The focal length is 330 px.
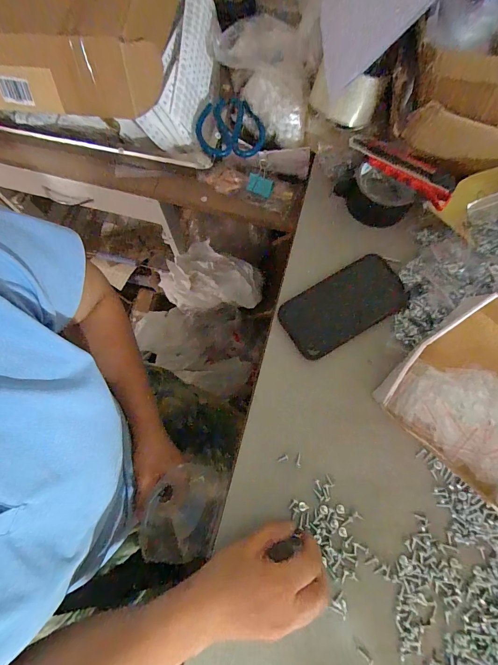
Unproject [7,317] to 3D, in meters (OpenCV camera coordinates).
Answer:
(-0.158, -0.010, 0.213)

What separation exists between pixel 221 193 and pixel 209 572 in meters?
0.527

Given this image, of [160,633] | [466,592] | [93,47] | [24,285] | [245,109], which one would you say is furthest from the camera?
[245,109]

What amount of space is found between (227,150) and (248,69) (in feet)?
0.441

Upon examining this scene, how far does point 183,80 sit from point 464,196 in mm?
448

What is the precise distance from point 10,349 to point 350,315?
1.149 ft

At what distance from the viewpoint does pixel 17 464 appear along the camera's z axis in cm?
23.7

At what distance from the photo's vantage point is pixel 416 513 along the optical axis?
0.349 metres

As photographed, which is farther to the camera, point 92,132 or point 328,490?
point 92,132

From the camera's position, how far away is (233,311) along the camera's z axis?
2.599 ft

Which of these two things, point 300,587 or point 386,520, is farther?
point 386,520

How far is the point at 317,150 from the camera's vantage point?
0.502m

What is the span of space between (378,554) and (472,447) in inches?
6.11

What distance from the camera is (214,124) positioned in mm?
525

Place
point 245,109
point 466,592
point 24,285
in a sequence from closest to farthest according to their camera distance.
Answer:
point 24,285
point 466,592
point 245,109

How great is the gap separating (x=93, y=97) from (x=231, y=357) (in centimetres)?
54.2

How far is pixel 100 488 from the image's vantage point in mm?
320

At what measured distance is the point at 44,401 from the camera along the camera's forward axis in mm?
239

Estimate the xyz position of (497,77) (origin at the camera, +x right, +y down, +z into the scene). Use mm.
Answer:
(253, -259, 331)

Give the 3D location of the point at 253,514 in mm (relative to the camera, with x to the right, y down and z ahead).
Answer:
(5, 194, 347)

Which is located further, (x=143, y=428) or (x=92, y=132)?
(x=92, y=132)

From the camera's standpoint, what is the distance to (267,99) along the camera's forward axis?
1.630 feet

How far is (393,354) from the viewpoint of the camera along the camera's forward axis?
0.401m
